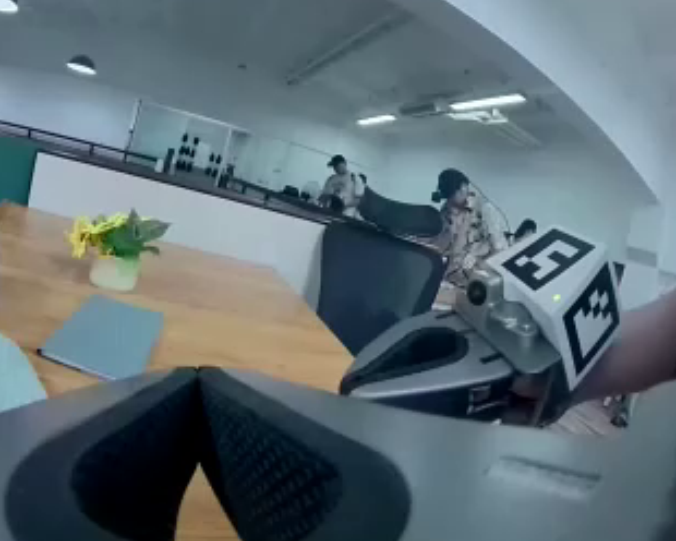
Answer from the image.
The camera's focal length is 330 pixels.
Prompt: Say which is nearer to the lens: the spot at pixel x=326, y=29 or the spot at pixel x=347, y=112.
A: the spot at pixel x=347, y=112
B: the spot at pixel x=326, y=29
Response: B

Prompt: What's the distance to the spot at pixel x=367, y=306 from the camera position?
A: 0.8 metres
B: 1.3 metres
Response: B

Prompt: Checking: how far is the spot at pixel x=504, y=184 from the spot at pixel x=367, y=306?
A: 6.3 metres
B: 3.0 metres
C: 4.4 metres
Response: C

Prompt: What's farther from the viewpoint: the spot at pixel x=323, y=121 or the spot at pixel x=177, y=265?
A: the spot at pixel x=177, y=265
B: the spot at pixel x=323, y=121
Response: B

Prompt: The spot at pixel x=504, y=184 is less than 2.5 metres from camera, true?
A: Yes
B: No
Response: B

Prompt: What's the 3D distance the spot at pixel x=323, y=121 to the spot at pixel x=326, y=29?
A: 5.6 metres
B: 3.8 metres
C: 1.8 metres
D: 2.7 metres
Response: C

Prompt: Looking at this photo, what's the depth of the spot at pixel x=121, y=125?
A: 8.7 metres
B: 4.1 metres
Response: B

